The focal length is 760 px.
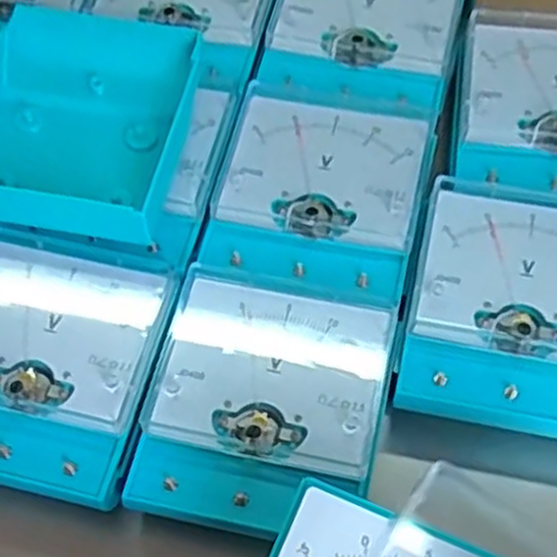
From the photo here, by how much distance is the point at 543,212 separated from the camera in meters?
0.379

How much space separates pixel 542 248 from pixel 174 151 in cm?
18.0

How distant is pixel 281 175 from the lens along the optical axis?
0.395 m

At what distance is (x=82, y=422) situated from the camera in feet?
1.063

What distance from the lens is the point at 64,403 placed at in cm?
32.8

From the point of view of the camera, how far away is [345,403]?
0.323 m

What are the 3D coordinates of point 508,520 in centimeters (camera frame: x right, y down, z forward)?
(9.9, 10.4, 31.7)

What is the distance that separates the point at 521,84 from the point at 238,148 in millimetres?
149

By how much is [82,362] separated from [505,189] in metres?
0.217

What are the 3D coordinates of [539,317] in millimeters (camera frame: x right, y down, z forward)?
(116, 19, 347)

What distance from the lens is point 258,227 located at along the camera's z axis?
382 mm

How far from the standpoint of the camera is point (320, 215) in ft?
1.250

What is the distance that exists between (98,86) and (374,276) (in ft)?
0.560

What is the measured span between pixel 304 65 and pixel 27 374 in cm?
22.4

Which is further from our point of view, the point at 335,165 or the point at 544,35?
the point at 544,35

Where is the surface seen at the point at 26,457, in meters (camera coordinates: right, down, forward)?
(-0.109, 0.077, 0.318)

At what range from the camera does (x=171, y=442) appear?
318 millimetres

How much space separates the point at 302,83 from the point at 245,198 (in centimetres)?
8.1

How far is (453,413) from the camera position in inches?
13.20
